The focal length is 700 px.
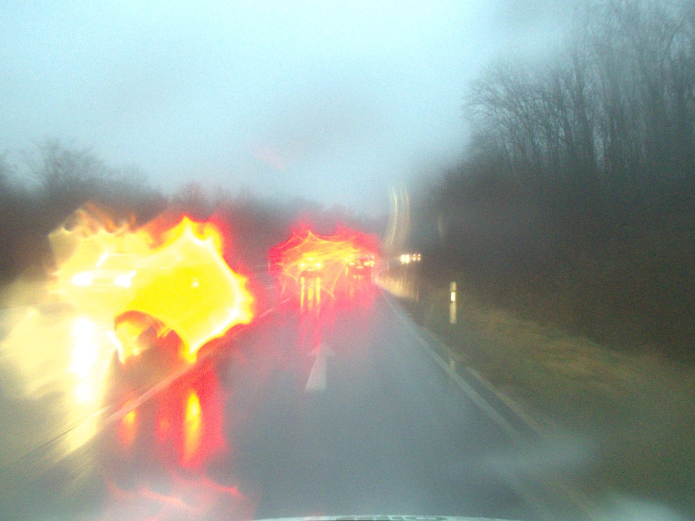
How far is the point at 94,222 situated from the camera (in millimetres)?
46371

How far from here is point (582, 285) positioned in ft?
67.1

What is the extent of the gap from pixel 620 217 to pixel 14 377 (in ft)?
53.8

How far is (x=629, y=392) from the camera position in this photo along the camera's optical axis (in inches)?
312

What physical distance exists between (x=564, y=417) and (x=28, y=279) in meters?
32.5

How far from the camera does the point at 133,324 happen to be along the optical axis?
11.2 m

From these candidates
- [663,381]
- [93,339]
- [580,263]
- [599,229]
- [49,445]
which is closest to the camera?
[49,445]

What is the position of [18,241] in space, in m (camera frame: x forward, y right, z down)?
(35.52, -16.60, -0.94)

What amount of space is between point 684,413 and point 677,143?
3146cm

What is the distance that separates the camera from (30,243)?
120 ft

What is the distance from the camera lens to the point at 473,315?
1628 cm

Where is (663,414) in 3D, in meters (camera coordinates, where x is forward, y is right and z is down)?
(6.77, 3.06, 1.42)

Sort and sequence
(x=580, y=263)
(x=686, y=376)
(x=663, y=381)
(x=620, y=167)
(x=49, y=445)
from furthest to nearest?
(x=620, y=167), (x=580, y=263), (x=686, y=376), (x=663, y=381), (x=49, y=445)

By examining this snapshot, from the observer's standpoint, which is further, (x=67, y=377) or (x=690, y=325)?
(x=690, y=325)

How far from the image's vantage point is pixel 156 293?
1130cm

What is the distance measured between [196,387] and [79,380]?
2.65m

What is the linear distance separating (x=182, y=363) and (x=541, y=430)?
6364 mm

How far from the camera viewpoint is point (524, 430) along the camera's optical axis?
645 centimetres

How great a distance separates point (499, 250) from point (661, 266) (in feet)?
60.5

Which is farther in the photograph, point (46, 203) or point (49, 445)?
point (46, 203)

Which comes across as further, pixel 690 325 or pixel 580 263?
pixel 580 263

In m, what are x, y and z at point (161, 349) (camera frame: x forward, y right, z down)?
(11.18, -2.95, 1.35)

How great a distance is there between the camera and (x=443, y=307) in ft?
53.3
